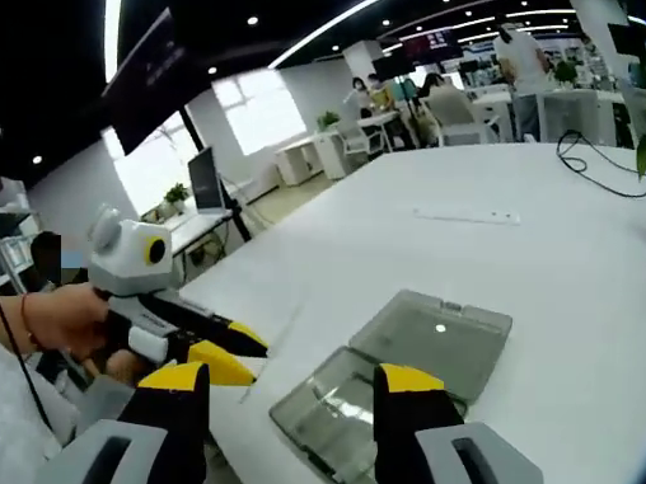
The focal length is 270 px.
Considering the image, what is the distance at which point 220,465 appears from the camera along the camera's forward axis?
0.228 meters

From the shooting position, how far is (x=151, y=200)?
3990mm

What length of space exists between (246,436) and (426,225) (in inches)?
19.85

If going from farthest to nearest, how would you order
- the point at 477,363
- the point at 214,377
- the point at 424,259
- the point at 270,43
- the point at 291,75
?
the point at 291,75 > the point at 270,43 > the point at 424,259 > the point at 477,363 > the point at 214,377

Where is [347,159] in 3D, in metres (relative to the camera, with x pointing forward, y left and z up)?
(3.944, -0.392, 1.250)

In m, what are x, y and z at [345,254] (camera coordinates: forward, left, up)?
(0.570, -0.047, -0.027)

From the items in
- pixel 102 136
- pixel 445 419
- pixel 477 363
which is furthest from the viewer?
pixel 102 136

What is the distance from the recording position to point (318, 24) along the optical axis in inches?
144.34

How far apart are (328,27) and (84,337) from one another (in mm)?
5301

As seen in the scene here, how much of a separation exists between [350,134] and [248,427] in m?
3.780

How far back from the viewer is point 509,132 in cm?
195.2

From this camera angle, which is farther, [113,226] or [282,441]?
[282,441]

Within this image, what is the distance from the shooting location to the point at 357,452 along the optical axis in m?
0.204

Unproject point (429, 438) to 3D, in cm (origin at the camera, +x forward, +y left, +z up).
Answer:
(5.6, -3.2, -5.4)

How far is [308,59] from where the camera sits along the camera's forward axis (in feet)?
17.318

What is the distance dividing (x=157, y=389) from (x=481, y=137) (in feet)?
7.238

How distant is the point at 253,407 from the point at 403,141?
4462mm

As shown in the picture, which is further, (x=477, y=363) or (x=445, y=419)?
(x=477, y=363)

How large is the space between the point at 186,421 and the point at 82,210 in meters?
5.273

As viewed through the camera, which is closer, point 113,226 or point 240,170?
point 113,226

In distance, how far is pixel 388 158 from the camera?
118.9cm

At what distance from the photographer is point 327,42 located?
4662 millimetres

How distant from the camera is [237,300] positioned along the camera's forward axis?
563 mm
